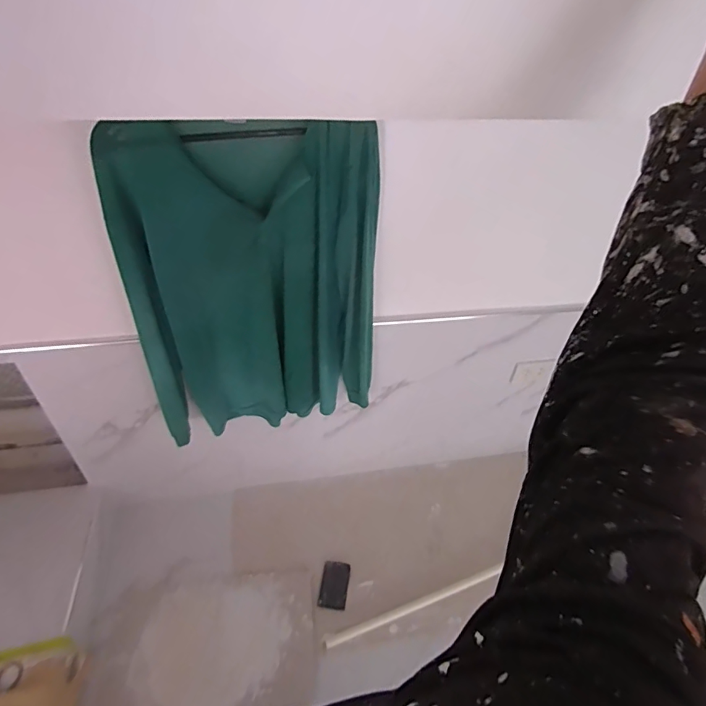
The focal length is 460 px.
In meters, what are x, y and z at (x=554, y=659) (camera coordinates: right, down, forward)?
(0.072, 0.111, 0.164)

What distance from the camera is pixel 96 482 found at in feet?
4.242

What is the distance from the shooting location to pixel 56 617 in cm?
112.3

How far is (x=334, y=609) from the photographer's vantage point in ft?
3.916

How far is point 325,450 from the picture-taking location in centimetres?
133.9

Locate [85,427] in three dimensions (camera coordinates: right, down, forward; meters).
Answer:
(-0.655, 0.183, 1.118)

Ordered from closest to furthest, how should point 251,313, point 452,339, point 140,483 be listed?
point 251,313, point 452,339, point 140,483

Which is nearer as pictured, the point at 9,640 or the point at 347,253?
the point at 347,253

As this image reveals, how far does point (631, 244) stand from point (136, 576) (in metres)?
1.363

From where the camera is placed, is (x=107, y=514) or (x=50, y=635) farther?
(x=107, y=514)

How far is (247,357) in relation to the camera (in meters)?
1.006

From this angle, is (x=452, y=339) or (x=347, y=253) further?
(x=452, y=339)

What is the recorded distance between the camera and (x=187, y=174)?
709 millimetres

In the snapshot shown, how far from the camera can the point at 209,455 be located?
1367 mm

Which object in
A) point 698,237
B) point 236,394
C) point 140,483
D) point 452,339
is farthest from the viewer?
point 140,483

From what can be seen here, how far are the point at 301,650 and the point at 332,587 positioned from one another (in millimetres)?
163

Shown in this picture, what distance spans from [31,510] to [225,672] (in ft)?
2.235

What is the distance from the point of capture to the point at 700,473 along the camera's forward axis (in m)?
0.213

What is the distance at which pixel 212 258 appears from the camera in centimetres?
81.5

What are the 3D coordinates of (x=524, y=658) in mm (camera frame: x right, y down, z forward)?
(64, 114, 170)

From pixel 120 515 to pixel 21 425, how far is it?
362 millimetres

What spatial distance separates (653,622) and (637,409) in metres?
0.095

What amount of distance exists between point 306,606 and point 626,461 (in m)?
1.174
